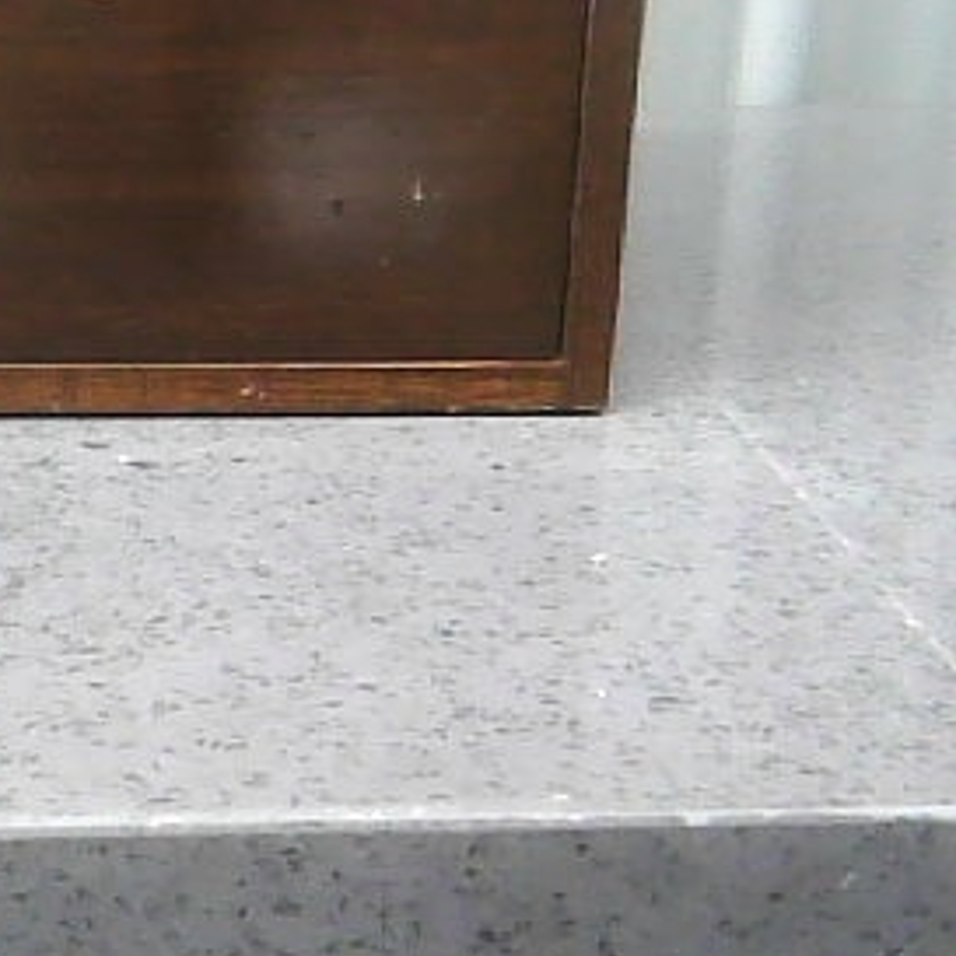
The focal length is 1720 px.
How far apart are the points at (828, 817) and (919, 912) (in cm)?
2.3
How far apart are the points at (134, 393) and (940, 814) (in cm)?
22.0
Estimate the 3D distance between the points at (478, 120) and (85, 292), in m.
0.099
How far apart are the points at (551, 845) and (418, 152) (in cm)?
19.5
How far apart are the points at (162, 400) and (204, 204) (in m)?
0.049
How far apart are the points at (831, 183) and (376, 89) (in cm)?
66.1
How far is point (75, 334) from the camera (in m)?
0.414
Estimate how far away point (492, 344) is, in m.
0.412
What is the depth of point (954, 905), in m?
0.265
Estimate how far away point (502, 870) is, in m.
0.260
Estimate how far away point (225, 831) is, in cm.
26.0
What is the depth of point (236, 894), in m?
0.261
